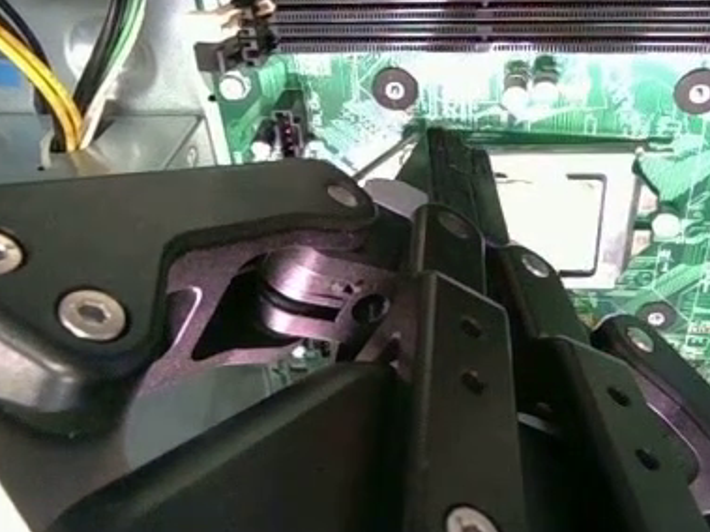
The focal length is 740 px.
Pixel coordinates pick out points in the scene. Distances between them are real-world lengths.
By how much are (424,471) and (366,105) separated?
142 mm

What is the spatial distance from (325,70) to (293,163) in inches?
3.26

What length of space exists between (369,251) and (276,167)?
0.019 metres

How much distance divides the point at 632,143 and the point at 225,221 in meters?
0.131

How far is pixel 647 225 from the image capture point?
203 millimetres

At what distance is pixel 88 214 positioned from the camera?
0.085 metres

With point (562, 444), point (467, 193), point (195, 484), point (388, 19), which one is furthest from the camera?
point (388, 19)

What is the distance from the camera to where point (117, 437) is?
0.075 metres

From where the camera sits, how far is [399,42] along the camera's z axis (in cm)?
17.6

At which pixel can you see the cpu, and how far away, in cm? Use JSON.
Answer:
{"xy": [574, 216], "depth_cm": 19.9}

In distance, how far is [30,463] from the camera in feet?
0.223

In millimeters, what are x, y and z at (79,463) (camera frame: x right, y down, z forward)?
(-25, 18, 70)

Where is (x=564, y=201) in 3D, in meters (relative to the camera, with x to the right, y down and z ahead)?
(0.056, -0.017, 0.197)

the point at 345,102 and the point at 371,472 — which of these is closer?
the point at 371,472

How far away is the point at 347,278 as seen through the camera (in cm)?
11.3

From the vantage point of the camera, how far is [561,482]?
8.6 centimetres

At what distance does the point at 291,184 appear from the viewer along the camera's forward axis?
11.1 centimetres

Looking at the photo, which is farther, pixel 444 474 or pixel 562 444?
pixel 562 444
